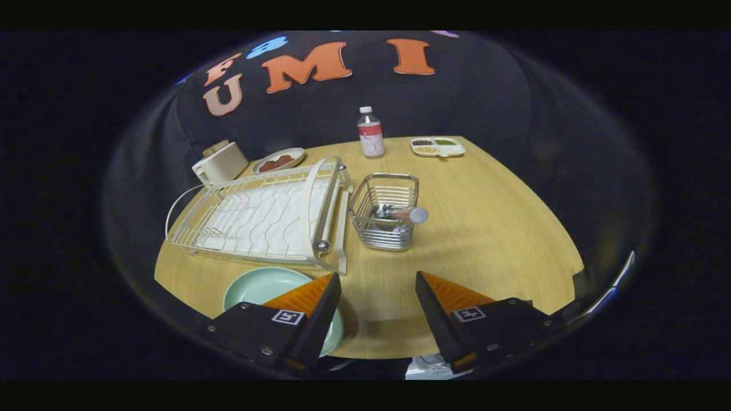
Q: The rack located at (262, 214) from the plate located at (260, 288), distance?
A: 220mm
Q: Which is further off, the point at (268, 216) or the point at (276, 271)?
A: The point at (268, 216)
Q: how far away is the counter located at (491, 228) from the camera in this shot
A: 277mm
